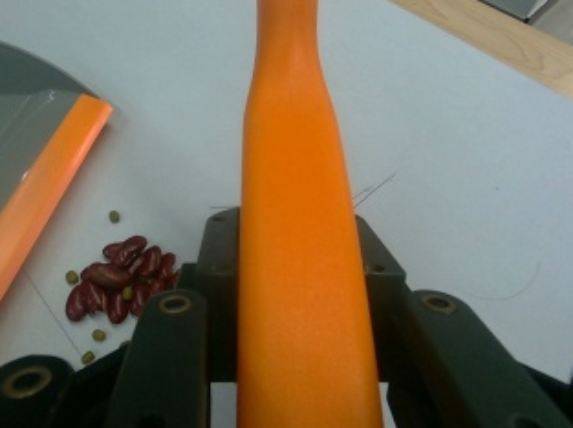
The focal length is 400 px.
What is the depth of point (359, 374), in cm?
6.5
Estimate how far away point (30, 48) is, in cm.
24.3
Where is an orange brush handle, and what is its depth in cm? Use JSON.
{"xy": [308, 359], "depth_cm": 6.6}
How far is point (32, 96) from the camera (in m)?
0.220
